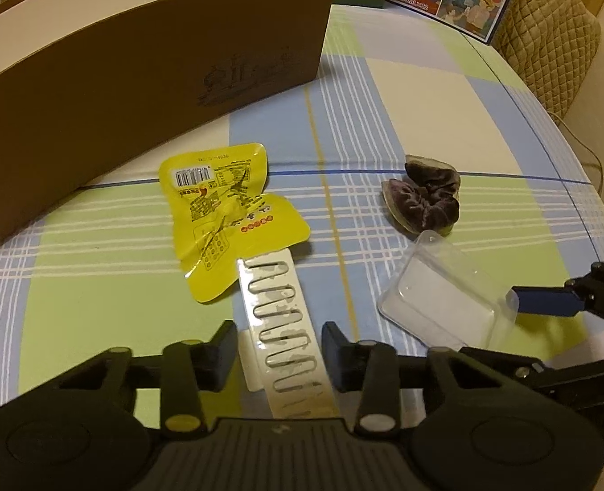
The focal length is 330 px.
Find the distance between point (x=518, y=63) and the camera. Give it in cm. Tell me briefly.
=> Point (x=518, y=63) sits 53.9 centimeters from the camera.
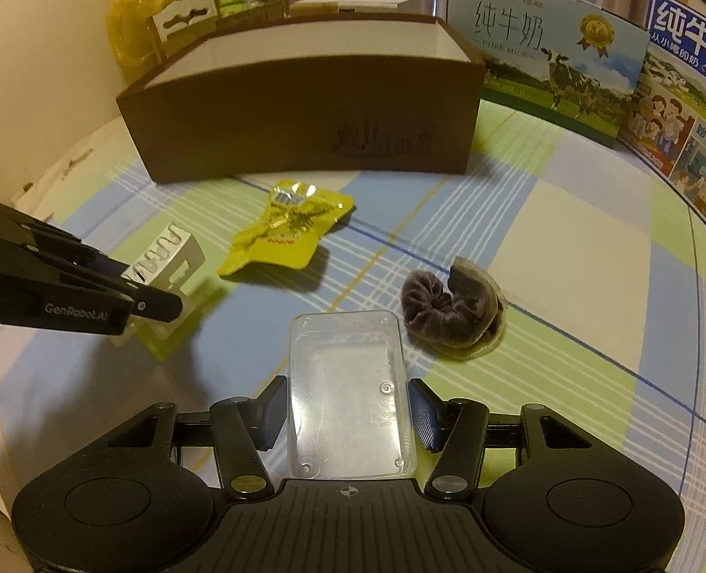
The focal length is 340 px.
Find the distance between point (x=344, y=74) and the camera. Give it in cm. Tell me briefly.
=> Point (x=344, y=74) sits 23.6 centimeters from the camera.
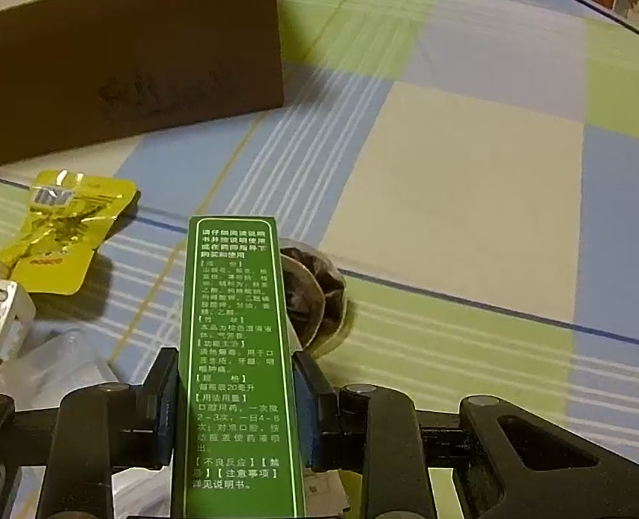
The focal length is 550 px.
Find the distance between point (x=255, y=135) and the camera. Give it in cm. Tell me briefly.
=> Point (x=255, y=135) sits 36.5 centimeters from the camera.
